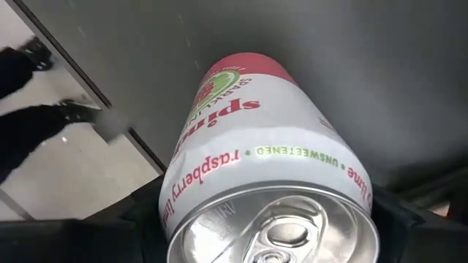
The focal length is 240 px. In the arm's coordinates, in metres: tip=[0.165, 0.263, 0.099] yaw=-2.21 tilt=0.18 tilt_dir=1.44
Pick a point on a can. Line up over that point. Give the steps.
Can: at (265, 198)
Going straight down, the gripper lands at: (257, 172)
Offset right in the picture ≈ 0.004 m
Offset up in the picture ≈ 0.019 m, after correcting for the viewing angle (in raw pixels, the point is below the landing spot)
Picture right, in the arm's axes = (cos(yaw), sin(yaw)) = (cos(-2.21), sin(-2.21)) = (-0.597, -0.803)
Picture up, in the arm's axes = (-sin(yaw), cos(yaw)) = (0.803, -0.597)
Move = offset right × picture right + offset up × picture up = 0.004 × (-0.597, -0.803) + 0.019 × (0.803, -0.597) = (0.013, -0.015) m
New position = tip + move = (0.165, 0.263) + (0.013, -0.015) = (0.178, 0.248) m
Distance to move = √(0.013² + (-0.015)²) = 0.01985 m
Lined up before moving (within 0.02 m)? 0.01985 < 0.02, so yes
